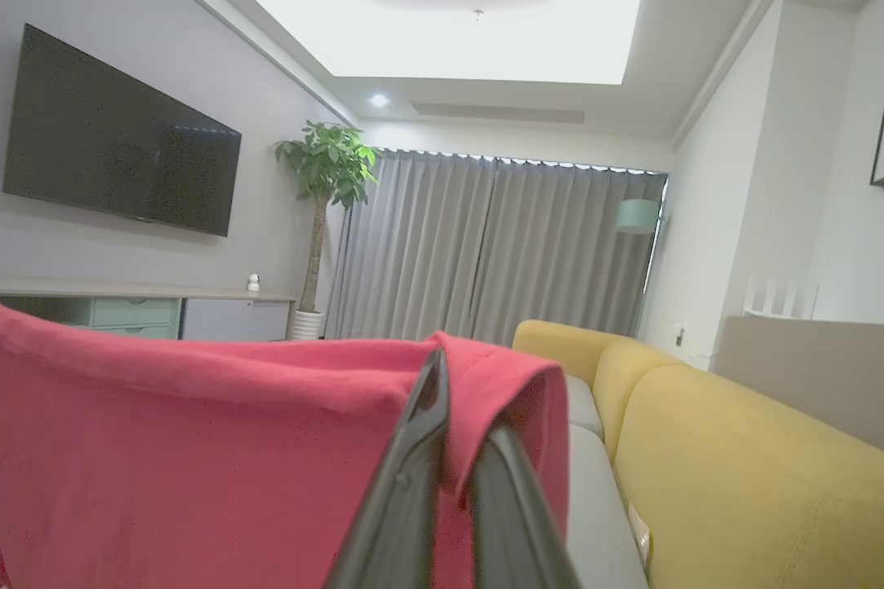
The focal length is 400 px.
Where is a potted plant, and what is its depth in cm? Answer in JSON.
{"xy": [324, 163], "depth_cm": 323.8}
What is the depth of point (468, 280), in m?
3.93
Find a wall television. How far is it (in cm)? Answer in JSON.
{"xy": [115, 148], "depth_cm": 203.3}
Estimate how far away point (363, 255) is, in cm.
422.5
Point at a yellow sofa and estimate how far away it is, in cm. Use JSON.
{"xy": [746, 457], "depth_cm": 61.6}
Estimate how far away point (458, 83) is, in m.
3.25
